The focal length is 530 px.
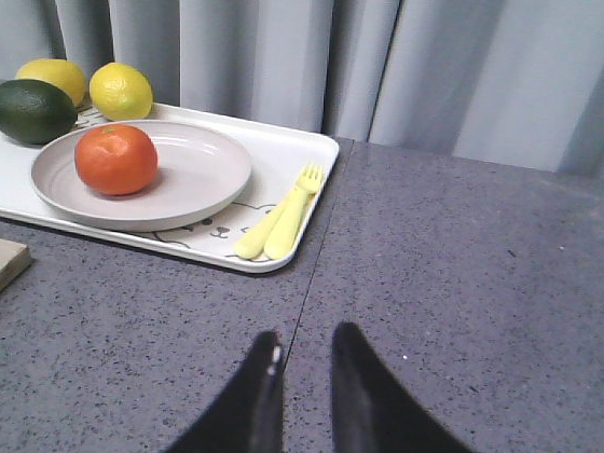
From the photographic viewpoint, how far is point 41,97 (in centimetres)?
53.4

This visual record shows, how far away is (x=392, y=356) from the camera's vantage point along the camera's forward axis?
366 millimetres

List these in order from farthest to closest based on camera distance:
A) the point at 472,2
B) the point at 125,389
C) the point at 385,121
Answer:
the point at 385,121
the point at 472,2
the point at 125,389

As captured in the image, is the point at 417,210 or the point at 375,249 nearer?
the point at 375,249

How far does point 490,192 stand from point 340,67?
0.776 ft

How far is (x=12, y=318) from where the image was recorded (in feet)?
1.194

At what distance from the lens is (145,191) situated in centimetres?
50.8

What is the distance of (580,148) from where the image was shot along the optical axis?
2.059 ft

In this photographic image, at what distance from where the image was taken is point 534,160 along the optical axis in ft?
2.111

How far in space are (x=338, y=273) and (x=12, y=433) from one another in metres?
0.247

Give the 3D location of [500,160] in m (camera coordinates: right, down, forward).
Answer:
(0.247, -0.082, 0.660)

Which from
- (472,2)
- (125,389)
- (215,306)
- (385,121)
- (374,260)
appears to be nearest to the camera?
(125,389)

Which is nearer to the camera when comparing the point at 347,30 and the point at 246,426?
the point at 246,426

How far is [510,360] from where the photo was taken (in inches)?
14.69

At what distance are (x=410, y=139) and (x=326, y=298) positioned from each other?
0.322m

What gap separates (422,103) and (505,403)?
1.289 feet

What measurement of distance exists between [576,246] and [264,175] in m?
0.310

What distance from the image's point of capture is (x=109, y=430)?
0.300 meters

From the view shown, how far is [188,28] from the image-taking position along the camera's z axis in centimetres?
63.0

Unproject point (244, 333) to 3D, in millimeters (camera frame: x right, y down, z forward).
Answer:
(-40, 75, 370)

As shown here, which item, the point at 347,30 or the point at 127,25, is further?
the point at 127,25

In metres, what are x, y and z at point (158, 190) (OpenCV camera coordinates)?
(-0.139, -0.035, 0.512)
